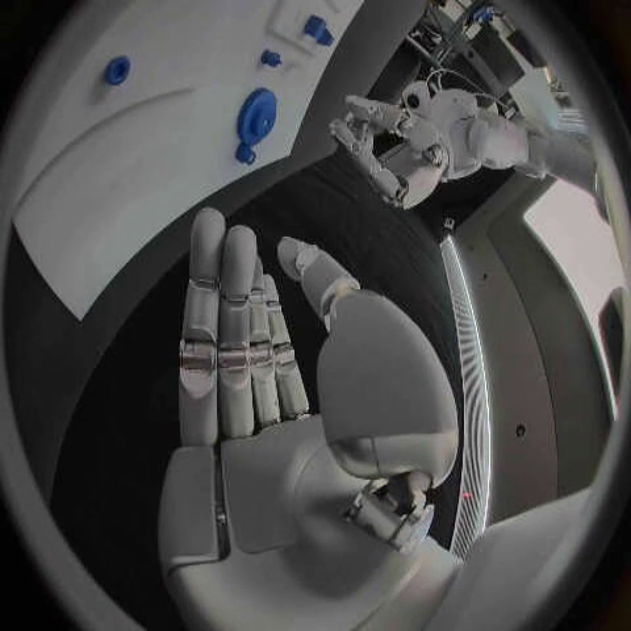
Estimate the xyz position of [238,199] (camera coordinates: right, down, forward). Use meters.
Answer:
(-0.123, -0.160, 0.266)

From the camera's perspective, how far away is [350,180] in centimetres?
148.2

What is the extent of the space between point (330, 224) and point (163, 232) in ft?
3.501

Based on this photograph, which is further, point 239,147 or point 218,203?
point 218,203

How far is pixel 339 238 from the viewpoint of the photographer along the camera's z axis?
3.561ft

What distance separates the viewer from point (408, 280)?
132.0 cm

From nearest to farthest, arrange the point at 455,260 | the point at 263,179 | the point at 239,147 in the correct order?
the point at 239,147 < the point at 263,179 < the point at 455,260

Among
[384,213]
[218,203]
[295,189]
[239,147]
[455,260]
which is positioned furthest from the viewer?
[455,260]

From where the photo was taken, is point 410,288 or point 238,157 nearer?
point 238,157

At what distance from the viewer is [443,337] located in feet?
4.302

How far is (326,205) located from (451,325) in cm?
155.5

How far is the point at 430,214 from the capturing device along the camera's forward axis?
2.173 meters

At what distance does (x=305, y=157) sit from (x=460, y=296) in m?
2.184

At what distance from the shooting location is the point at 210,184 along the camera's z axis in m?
0.172

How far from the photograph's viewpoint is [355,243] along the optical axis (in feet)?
3.753

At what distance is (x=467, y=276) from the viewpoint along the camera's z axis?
65.12 inches

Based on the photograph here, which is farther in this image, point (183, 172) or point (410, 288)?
point (410, 288)

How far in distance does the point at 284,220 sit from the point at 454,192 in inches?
101.36

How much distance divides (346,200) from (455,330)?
1541 millimetres

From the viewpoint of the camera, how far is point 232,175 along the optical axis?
0.650ft

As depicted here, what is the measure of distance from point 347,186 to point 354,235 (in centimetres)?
54.1

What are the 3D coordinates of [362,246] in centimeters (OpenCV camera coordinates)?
(36.4, -38.3, 117.0)

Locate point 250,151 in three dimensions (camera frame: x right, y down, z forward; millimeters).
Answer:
(-74, -162, 176)
